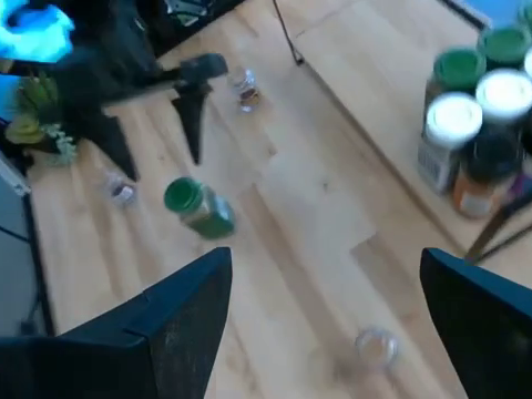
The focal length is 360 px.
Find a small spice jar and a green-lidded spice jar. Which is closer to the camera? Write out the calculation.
Small spice jar: at (492, 155), depth: about 28.7 cm
Green-lidded spice jar: at (504, 43), depth: about 32.1 cm
Depths: 28.7 < 32.1
Answer: small spice jar
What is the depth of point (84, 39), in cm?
30.0
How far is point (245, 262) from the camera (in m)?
0.472
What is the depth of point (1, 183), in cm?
66.7
